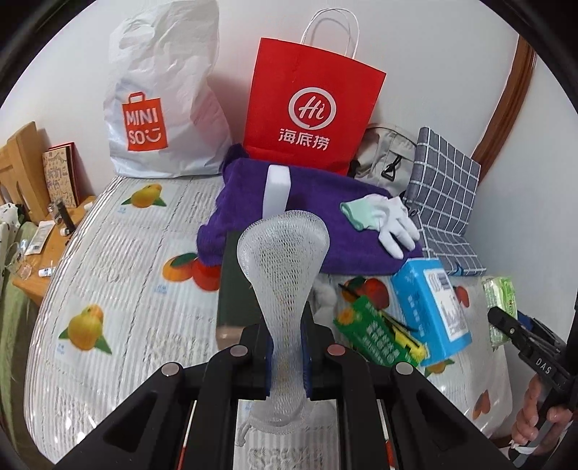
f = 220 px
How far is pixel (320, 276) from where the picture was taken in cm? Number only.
30.8
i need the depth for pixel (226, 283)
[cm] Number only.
20.3
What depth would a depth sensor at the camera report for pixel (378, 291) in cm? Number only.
31.5
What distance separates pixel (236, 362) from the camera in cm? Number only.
6.9
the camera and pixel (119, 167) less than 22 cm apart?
No.
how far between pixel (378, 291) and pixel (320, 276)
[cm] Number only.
9.6
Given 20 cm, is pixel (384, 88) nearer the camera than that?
No.
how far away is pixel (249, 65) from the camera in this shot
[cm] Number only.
34.0
